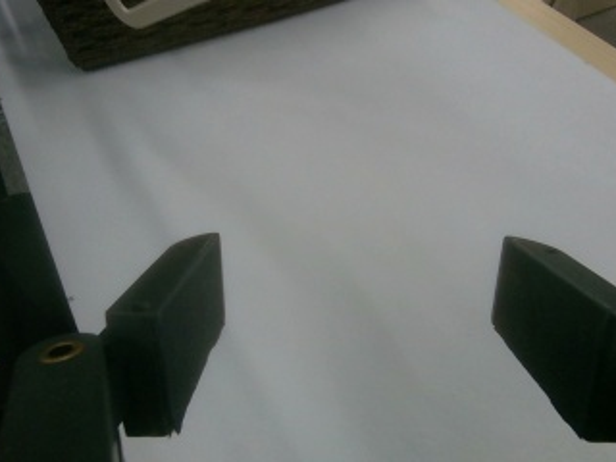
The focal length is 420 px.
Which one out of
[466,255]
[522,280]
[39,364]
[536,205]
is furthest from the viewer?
[536,205]

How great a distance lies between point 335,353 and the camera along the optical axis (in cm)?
23.8

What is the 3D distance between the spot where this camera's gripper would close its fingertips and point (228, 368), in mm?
148

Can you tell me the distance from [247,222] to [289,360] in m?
0.097

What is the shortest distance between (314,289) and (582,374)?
0.631 ft

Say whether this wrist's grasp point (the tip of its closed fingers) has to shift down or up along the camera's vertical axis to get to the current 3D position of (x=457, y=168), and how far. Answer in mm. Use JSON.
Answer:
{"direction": "up", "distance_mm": 55}

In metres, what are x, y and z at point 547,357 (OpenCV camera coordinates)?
(0.047, 0.025, 0.080)

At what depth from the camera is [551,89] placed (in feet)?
1.240

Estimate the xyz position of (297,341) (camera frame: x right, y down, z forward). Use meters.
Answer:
(-0.006, 0.064, 0.241)

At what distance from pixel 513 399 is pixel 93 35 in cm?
39.3

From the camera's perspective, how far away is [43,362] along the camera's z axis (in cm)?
6.3

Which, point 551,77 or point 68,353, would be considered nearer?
point 68,353

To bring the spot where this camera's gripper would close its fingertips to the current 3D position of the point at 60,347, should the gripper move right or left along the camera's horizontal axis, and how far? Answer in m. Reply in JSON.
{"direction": "left", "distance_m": 0.051}

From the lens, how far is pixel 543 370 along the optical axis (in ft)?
0.267

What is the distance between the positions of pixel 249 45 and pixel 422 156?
0.643 feet

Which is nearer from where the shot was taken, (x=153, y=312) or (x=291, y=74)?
(x=153, y=312)

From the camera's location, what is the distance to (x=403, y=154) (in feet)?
1.064

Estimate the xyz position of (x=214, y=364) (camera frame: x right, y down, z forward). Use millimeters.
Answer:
(-51, 73, 231)

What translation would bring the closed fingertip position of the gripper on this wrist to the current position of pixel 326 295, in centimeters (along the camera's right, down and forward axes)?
(-0.1, 3.3, 14.5)

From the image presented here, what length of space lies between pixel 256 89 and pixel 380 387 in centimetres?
25.7

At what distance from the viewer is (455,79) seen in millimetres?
379

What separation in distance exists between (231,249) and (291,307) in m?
0.055

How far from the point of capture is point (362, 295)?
25.9 cm

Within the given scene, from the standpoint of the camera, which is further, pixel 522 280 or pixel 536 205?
pixel 536 205

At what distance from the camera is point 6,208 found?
0.386m

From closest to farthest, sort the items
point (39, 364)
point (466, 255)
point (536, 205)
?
point (39, 364), point (466, 255), point (536, 205)

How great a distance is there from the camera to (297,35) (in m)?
0.403
